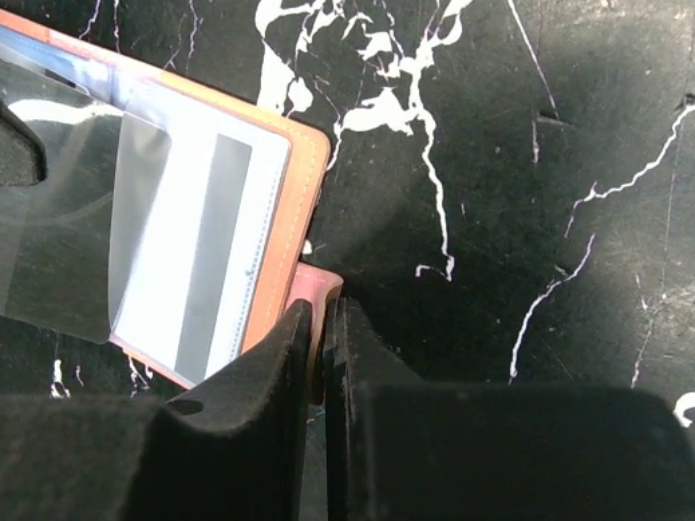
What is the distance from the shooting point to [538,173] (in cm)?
12.6

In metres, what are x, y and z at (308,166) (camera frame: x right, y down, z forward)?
(-0.011, -0.026, 0.146)

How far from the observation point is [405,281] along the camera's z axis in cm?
14.8

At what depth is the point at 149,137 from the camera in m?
0.16

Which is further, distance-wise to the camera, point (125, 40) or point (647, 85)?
point (125, 40)

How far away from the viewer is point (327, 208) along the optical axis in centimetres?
15.0

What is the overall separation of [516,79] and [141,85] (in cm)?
10.9

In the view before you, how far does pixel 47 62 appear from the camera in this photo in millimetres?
166

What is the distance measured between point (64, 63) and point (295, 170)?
0.09 meters

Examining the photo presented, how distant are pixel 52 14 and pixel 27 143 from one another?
4.6cm

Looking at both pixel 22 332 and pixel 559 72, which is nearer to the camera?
pixel 559 72

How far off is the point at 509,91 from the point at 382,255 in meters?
0.05

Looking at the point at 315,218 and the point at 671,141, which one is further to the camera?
the point at 315,218

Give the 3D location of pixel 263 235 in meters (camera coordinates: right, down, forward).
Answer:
(-0.025, -0.008, 0.157)

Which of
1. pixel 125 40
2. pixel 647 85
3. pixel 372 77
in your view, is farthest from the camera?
pixel 125 40

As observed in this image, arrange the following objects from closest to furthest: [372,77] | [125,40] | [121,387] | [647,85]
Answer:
[647,85] < [372,77] < [125,40] < [121,387]

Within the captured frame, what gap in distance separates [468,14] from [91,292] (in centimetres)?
15.3

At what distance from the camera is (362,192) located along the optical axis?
0.14 meters

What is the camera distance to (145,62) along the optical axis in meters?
0.16

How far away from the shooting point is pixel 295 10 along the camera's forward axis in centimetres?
13.6

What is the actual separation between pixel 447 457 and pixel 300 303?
0.346ft

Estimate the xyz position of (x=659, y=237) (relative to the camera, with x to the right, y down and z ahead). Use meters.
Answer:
(0.072, -0.005, 0.120)

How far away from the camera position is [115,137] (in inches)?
6.43
